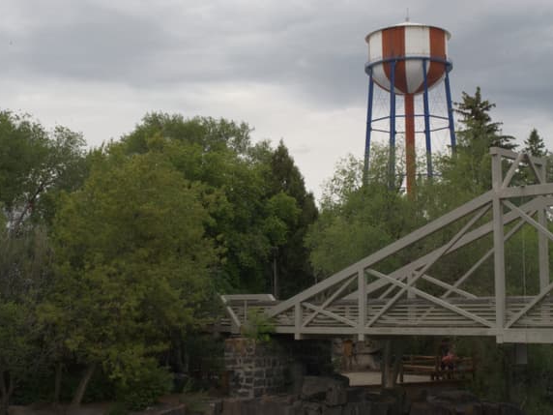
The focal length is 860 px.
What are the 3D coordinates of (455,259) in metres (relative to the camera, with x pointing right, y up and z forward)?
(6.31, -1.84, 30.02)

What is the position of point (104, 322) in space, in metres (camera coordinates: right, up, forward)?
(-5.06, -3.39, 25.30)

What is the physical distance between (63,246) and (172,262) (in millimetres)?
3501

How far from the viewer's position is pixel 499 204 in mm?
22943

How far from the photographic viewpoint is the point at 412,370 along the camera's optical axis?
1474 inches

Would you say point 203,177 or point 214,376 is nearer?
point 214,376

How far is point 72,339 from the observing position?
2445 centimetres

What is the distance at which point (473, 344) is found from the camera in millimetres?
29574

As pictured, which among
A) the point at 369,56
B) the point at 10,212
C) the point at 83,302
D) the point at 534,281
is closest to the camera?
the point at 83,302

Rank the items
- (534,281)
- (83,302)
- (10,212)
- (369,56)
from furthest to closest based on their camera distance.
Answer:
(369,56) → (10,212) → (534,281) → (83,302)

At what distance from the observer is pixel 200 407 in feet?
86.9

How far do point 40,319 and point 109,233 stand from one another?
335 cm

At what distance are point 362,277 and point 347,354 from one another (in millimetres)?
17584

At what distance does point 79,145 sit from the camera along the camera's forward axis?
43189mm

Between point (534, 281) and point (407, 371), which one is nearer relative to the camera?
point (534, 281)

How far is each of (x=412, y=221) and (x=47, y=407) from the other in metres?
14.7

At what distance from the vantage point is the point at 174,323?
85.2ft

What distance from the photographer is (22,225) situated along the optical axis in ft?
94.7

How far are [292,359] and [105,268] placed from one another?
826cm

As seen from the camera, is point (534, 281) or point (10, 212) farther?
point (10, 212)

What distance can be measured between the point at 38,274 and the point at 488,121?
34.6 metres

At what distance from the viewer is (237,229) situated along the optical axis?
43.9 metres

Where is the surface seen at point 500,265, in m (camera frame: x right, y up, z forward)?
(5.88, -1.52, 22.41)
